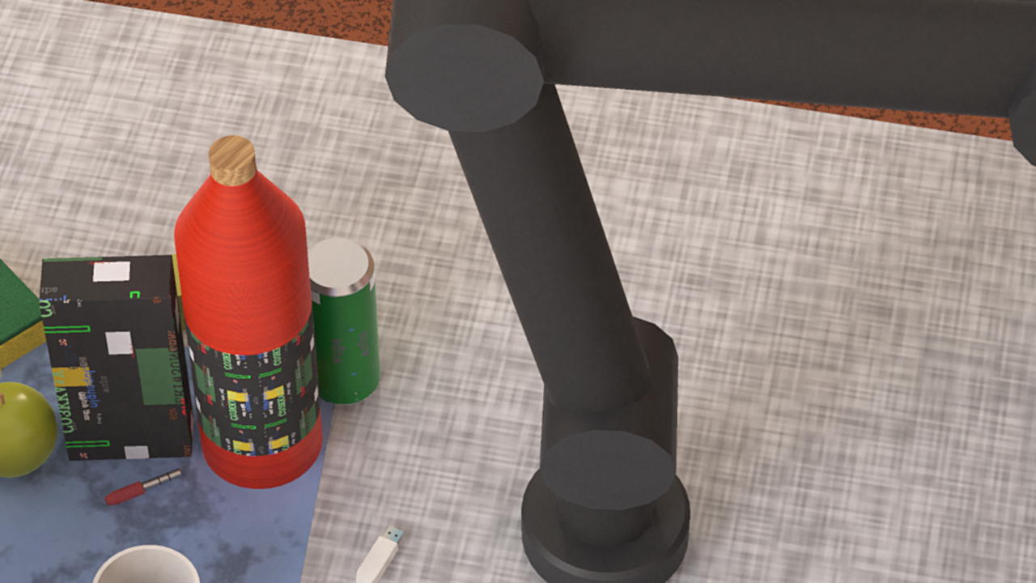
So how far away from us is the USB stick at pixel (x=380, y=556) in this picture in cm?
It's about 214 cm away.
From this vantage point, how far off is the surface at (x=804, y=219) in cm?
Looks like 235 cm.
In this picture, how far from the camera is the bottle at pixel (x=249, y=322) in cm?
I'd say 204 cm.
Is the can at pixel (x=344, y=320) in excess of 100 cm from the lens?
yep
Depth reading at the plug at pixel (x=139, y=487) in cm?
It's roughly 218 cm from the lens.
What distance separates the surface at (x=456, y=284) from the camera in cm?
It's about 231 cm away.
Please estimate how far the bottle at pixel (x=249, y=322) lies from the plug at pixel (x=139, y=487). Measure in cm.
Around 20 cm, point to point.
